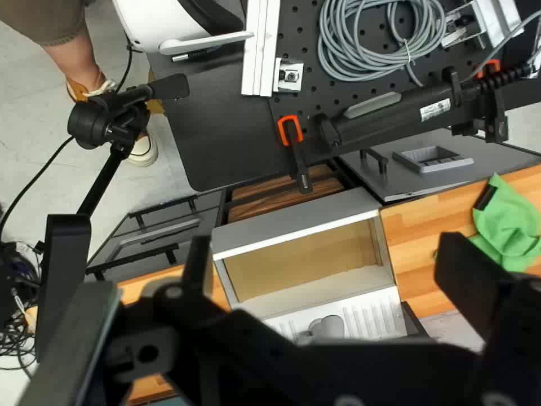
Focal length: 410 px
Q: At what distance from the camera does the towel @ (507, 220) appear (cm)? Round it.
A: Close to 80 centimetres.
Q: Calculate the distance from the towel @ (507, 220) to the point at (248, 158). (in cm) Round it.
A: I'd say 53 centimetres.
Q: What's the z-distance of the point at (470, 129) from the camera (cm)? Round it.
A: It's about 63 centimetres away.
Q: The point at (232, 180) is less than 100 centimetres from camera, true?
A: yes
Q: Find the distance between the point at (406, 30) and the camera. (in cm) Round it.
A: 55 centimetres.
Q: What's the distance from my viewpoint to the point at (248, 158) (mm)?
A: About 608 millimetres.
